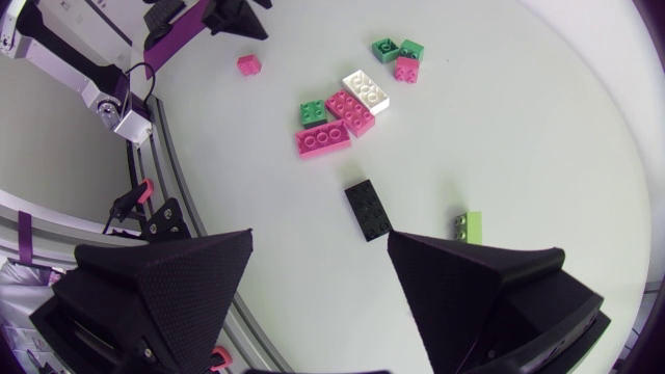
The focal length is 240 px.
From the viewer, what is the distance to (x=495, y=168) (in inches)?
9.80

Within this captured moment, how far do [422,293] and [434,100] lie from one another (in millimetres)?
286

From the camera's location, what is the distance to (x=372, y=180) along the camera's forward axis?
0.278m

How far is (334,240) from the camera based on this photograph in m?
0.266

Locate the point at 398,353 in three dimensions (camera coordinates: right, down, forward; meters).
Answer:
(0.088, 0.210, 0.209)

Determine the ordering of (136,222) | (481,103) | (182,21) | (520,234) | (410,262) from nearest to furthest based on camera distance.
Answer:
1. (410,262)
2. (520,234)
3. (481,103)
4. (136,222)
5. (182,21)

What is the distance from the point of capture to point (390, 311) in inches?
9.01

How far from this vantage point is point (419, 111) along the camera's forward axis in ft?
0.958

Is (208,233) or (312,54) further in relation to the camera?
(312,54)

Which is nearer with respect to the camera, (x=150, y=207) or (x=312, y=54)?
(x=150, y=207)

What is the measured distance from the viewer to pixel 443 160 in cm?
26.7

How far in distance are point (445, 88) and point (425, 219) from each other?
0.191 meters

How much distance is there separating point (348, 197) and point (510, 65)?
37.0cm

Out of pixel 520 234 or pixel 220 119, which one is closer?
pixel 520 234

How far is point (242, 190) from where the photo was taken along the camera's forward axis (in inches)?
12.14

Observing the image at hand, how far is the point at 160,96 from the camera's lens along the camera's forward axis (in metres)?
0.427

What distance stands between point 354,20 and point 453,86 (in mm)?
220

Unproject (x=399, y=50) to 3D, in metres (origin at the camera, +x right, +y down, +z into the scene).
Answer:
(0.114, -0.187, 0.308)

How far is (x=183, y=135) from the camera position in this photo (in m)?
0.367

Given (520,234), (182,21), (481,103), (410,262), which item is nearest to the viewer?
(410,262)

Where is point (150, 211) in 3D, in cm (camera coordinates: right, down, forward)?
(-26.6, 5.6, 28.9)

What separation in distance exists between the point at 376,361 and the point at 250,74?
0.466 m

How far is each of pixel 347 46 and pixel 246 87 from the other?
18.2 cm
